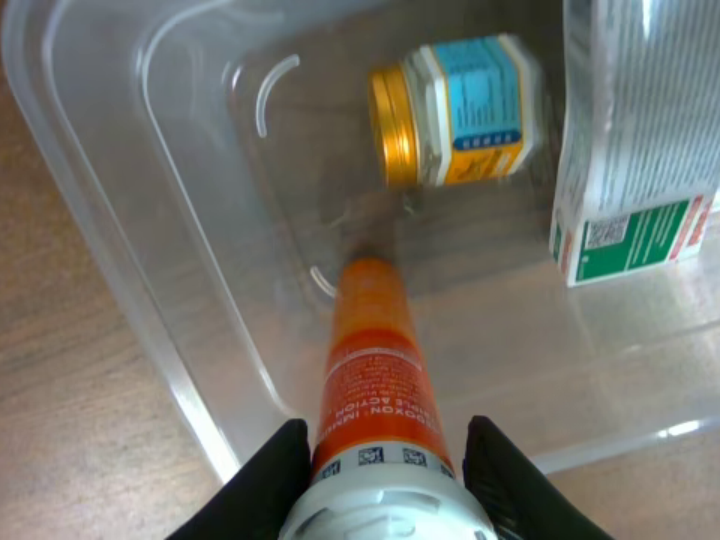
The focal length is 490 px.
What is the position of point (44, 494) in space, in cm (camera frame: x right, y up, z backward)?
(-15.3, -10.9, -24.5)

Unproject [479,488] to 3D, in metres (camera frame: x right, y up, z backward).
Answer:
(0.020, -0.036, -0.079)

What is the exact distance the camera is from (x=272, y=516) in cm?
6.8

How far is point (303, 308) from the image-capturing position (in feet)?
0.69

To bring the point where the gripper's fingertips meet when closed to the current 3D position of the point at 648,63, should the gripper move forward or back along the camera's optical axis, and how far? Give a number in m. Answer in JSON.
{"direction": "forward", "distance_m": 0.022}

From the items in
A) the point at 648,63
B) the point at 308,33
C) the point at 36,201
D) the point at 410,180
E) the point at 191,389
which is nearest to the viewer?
the point at 648,63

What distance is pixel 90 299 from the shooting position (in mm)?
211

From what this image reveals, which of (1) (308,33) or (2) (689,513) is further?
(2) (689,513)

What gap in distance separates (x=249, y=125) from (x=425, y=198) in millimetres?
73

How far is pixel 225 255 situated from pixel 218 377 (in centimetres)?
5.8

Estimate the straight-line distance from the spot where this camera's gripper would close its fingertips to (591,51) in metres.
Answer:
0.11

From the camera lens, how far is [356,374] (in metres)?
0.11

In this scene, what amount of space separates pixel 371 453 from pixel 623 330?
0.585 ft

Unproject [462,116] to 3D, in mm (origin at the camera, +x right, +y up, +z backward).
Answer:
(30, 44, -139)

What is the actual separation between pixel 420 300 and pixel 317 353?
0.170 feet

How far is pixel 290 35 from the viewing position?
17.6 centimetres

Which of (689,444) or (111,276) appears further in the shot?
(689,444)

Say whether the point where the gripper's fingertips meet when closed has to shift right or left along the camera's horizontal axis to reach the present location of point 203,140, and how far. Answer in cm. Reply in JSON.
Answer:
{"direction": "left", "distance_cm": 6.5}

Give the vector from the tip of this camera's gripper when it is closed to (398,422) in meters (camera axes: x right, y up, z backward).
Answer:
(0.002, 0.006, 0.005)

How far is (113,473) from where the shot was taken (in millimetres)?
241

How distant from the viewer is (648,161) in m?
0.14

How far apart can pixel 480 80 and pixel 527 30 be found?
5.7 centimetres

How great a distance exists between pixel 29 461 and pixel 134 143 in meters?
0.16

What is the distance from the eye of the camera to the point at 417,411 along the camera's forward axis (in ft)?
0.32

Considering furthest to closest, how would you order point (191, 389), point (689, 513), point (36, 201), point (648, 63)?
point (689, 513) → point (191, 389) → point (36, 201) → point (648, 63)

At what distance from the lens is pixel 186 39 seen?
6.99 inches
